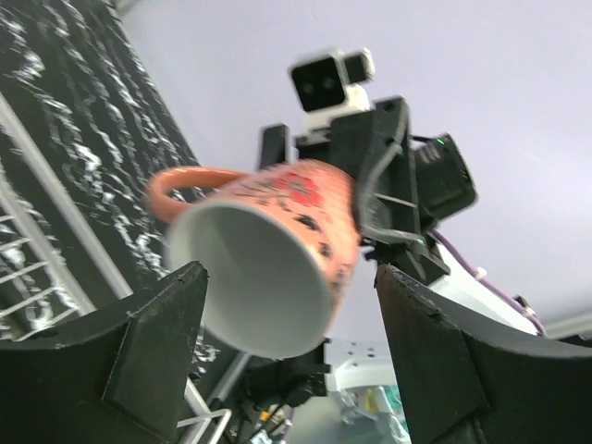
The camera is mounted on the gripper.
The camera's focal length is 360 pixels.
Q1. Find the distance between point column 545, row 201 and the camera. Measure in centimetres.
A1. 69.0 cm

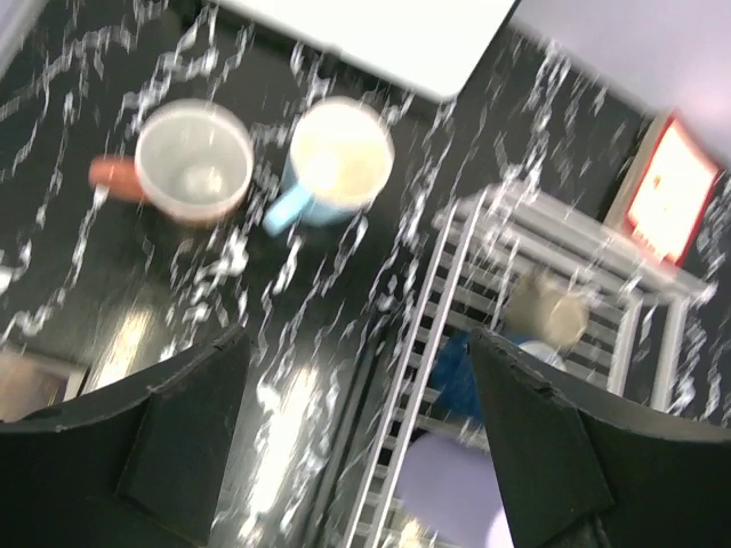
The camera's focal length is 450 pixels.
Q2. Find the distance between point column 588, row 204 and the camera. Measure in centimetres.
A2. 57.1 cm

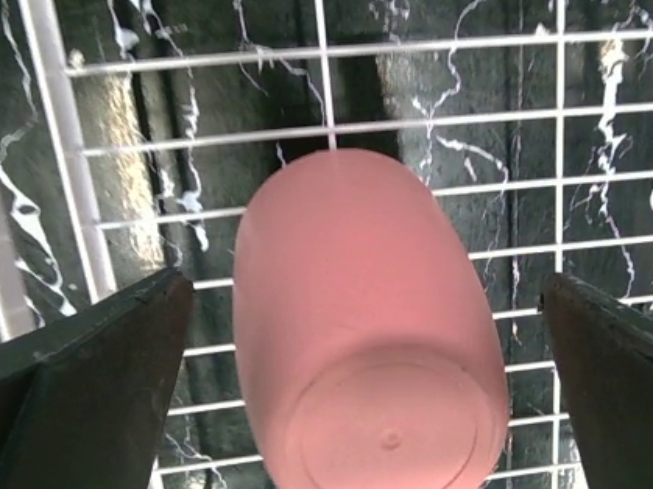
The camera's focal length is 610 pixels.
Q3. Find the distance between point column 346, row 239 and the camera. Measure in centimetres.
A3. 15.0 cm

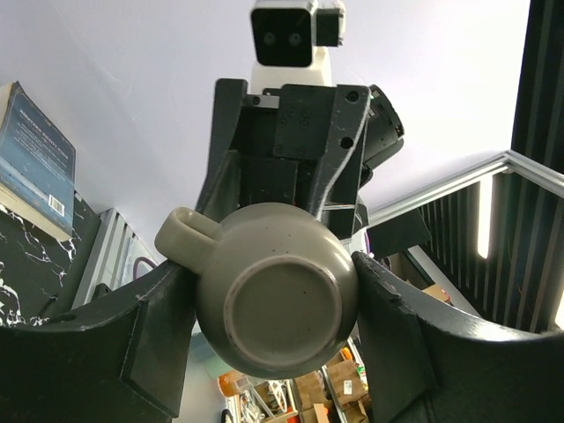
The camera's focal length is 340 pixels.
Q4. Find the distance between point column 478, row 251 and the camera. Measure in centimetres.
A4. 350.4 cm

